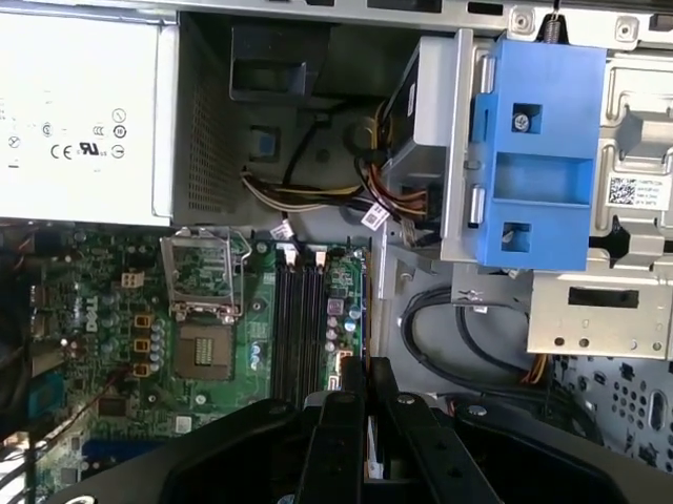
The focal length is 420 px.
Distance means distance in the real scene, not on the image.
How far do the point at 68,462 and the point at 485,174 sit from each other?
35.7 cm

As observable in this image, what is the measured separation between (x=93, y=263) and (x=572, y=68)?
31.4cm

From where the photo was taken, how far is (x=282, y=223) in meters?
0.310

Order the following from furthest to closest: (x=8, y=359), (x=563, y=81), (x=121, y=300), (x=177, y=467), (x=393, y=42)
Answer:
1. (x=121, y=300)
2. (x=8, y=359)
3. (x=393, y=42)
4. (x=563, y=81)
5. (x=177, y=467)

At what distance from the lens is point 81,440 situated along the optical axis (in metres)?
0.312

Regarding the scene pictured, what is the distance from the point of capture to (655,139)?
0.512 feet

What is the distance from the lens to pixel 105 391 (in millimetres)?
309

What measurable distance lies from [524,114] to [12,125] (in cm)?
19.4

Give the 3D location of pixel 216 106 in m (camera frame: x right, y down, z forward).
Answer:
(-0.062, -0.077, 0.212)

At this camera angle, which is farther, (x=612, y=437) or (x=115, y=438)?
(x=115, y=438)

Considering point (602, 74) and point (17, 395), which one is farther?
point (17, 395)

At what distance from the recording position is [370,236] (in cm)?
31.4

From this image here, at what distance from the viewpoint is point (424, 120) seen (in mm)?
159

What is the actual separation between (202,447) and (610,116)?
182 mm

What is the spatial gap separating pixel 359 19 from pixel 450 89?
0.042 m

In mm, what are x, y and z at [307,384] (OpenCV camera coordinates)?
(-22, 95, 307)

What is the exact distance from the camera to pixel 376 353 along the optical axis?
32.6 centimetres

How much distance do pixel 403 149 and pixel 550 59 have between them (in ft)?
0.211

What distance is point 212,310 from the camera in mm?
300

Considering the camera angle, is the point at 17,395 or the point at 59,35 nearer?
the point at 59,35

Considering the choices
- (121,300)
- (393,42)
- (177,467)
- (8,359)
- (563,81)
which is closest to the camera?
(177,467)

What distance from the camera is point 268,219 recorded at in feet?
1.019

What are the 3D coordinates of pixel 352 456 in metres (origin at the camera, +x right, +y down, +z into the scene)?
(0.003, 0.041, 0.086)
